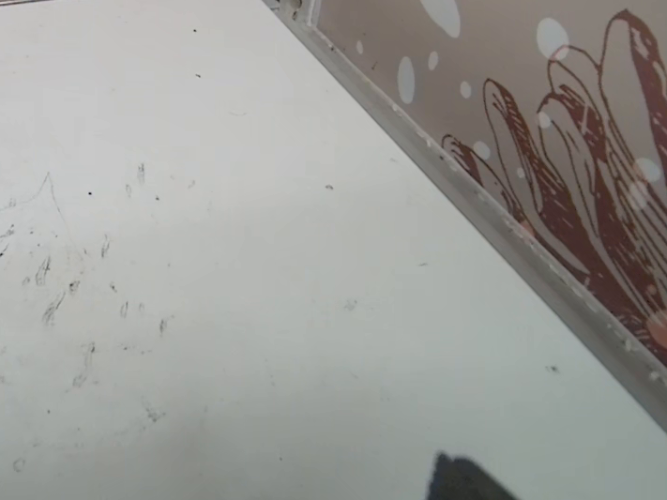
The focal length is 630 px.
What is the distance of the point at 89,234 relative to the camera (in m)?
0.269

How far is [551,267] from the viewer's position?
15.34 inches

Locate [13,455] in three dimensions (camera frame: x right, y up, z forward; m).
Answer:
(-0.104, -0.065, 0.200)

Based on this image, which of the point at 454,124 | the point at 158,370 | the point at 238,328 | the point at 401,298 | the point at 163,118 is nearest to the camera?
the point at 158,370

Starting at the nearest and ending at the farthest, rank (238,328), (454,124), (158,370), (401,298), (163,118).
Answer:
(158,370), (238,328), (401,298), (163,118), (454,124)

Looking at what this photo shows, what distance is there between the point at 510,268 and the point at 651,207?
7.0cm

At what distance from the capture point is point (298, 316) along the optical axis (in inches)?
10.58

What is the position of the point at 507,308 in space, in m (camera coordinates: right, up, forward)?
(0.063, -0.019, 0.298)

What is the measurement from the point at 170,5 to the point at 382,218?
0.221 metres

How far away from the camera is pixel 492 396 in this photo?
268 mm

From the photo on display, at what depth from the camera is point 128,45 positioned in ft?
1.240

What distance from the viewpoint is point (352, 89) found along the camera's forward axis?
0.412 meters

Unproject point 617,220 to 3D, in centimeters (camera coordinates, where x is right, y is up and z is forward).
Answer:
(12.2, 1.7, 35.2)

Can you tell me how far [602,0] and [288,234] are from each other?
17.0 cm

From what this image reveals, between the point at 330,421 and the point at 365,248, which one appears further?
the point at 365,248

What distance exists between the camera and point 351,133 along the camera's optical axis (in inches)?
14.13

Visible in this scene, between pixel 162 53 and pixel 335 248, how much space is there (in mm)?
172

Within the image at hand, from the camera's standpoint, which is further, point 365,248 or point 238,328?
point 365,248

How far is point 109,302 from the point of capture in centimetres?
24.8

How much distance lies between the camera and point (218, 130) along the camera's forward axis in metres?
0.337

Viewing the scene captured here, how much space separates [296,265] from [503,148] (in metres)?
0.165

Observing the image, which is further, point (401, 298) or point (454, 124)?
point (454, 124)

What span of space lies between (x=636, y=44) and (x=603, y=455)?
16.0 cm
